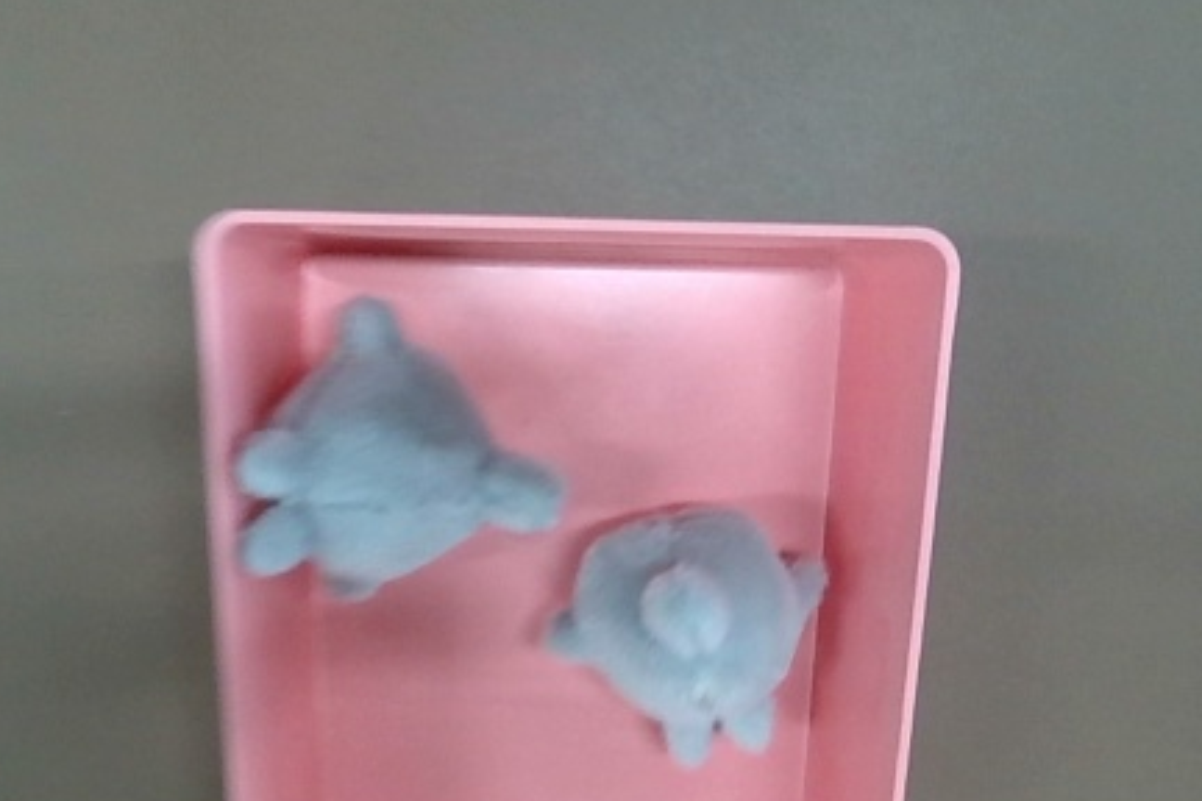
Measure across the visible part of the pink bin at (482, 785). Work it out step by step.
Physical size ≈ 24.1 cm
Edge pixels: (218, 648), (919, 648)
Apparent size = 919 − 218 = 701 px
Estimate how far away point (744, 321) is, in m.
0.438
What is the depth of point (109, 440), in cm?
44.4
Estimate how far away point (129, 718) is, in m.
0.475
